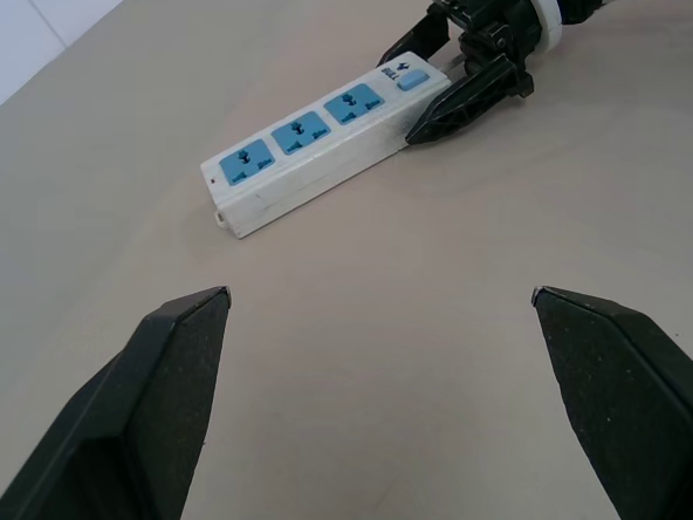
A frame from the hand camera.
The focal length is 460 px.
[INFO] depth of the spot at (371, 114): 12.2 inches
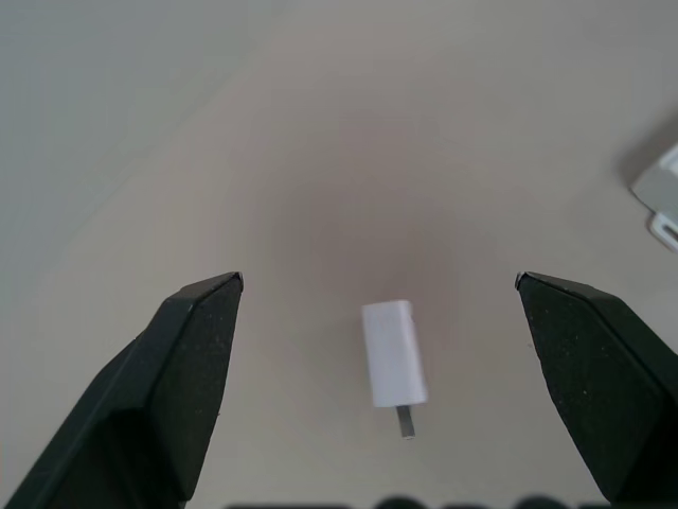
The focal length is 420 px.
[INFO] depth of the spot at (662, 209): 8.0 inches
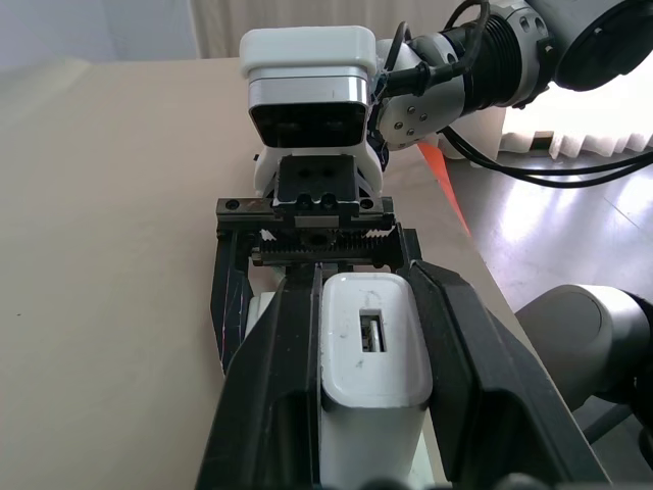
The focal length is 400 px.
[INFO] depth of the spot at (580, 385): 12.8 inches
